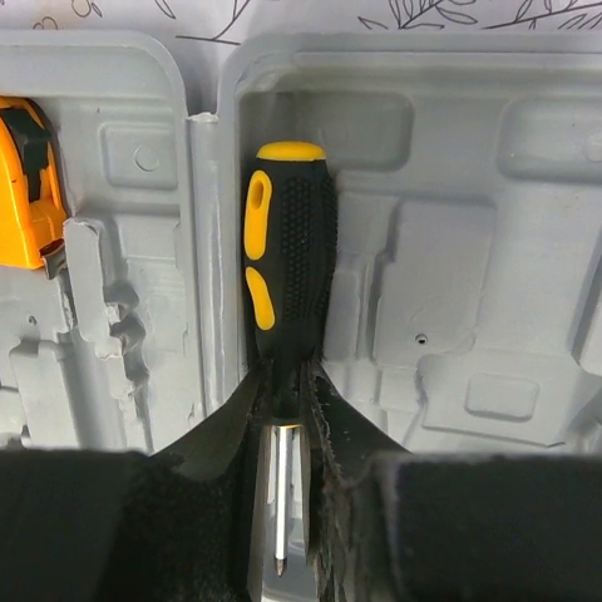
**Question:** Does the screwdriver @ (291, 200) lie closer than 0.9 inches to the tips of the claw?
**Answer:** no

